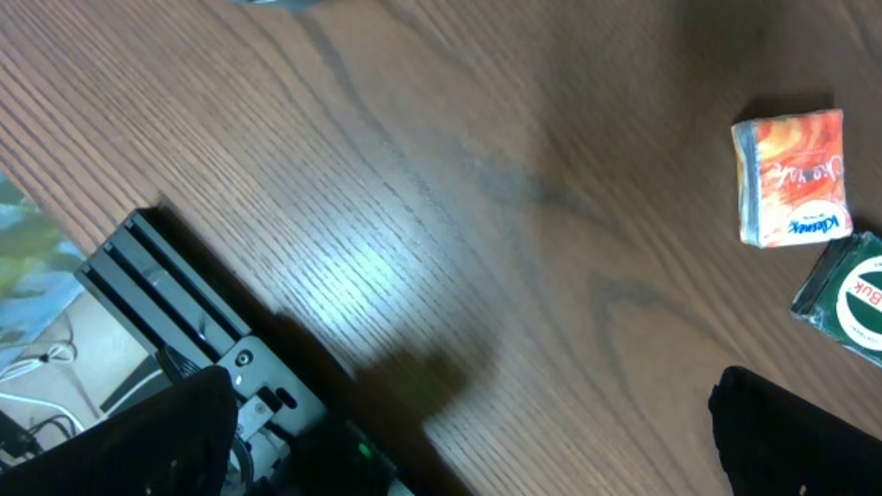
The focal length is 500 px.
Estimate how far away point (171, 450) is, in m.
0.08
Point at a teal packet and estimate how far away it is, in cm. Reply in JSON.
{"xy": [873, 296], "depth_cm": 28.2}
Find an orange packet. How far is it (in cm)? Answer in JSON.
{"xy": [789, 145], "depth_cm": 27.1}
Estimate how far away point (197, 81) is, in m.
0.32
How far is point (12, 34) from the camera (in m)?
0.32
